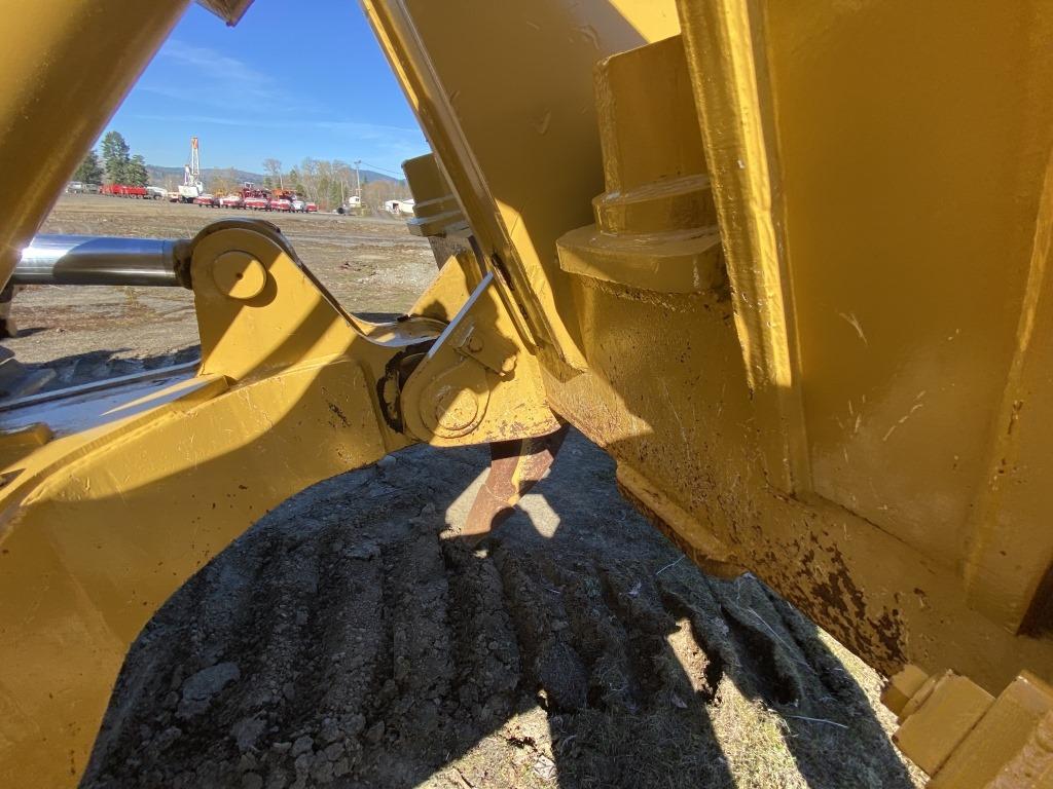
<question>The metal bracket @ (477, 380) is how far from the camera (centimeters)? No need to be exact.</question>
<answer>Its depth is about 139 centimeters.</answer>
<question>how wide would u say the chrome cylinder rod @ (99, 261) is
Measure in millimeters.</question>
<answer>My estimate is 93 millimeters.</answer>
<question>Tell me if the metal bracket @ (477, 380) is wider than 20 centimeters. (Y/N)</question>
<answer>Y</answer>
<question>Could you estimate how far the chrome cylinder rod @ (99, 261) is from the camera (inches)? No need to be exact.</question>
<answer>Looks like 54 inches.</answer>
